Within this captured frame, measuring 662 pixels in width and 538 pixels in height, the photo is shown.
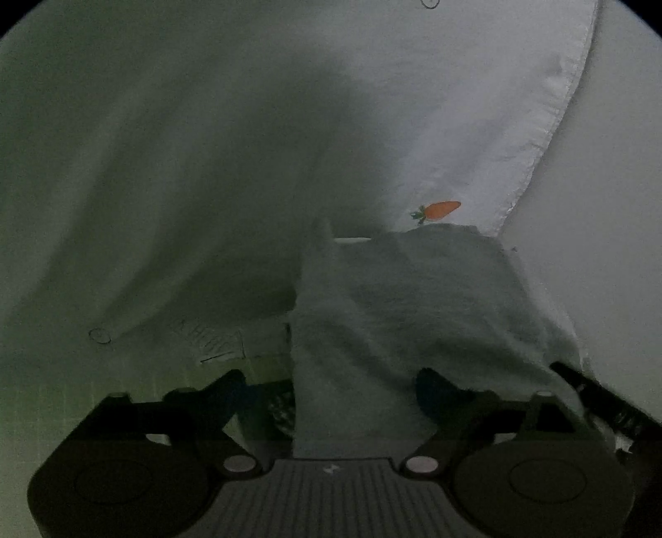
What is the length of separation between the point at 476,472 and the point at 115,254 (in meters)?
0.273

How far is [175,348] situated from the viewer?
1.041 feet

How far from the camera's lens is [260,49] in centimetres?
14.9

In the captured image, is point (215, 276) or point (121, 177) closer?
point (121, 177)

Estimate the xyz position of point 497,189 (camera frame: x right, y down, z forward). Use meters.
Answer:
(0.209, -0.133, 0.323)

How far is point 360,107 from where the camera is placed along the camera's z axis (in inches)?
8.53

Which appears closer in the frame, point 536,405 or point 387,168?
point 536,405

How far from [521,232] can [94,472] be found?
436 mm

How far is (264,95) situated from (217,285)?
0.623 feet

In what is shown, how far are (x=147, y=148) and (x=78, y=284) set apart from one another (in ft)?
0.465

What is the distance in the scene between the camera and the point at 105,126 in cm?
13.6

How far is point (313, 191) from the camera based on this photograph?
0.868 ft

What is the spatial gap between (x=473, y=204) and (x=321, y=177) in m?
0.198

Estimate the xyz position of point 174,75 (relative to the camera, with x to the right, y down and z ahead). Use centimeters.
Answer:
(-9.8, -13.9, 13.7)

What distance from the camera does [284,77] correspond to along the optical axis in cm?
17.3

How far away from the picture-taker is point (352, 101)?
0.686ft

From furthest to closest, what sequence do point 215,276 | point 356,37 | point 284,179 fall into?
point 215,276
point 284,179
point 356,37

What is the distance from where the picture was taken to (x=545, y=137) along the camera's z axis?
0.865ft

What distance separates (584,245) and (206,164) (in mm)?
394

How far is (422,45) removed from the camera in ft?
0.578

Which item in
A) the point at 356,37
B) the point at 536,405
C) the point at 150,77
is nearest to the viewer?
the point at 536,405

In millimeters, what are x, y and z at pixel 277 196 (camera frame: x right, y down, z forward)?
(-45, -86, 251)

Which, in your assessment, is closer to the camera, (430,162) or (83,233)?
(83,233)
